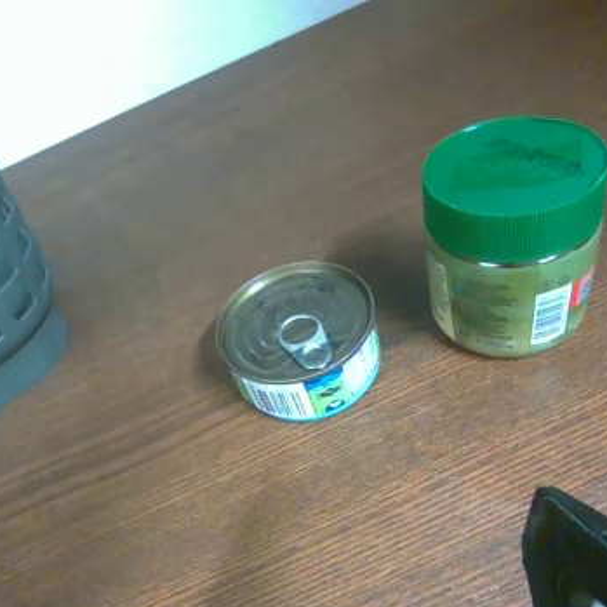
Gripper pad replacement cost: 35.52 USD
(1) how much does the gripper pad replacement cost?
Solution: The gripper pad replacement costs 35.52 USD.
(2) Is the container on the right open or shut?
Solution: shut, lid on
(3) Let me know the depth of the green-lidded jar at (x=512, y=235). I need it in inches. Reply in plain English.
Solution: The scene depth at the green-lidded jar at (x=512, y=235) is 8.4 inches.
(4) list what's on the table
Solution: short can, jar with green lid, grey slotted object, black object at the corner
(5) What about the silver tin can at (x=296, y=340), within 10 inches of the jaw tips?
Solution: yes
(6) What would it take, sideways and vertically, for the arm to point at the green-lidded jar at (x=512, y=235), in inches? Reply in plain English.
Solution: Aligning the claw with the green-lidded jar at (x=512, y=235) in the gripper's frame takes 4.1 inches to the right and 0.3 inches up.
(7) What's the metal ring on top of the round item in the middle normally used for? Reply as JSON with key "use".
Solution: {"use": "pulling the lid open"}
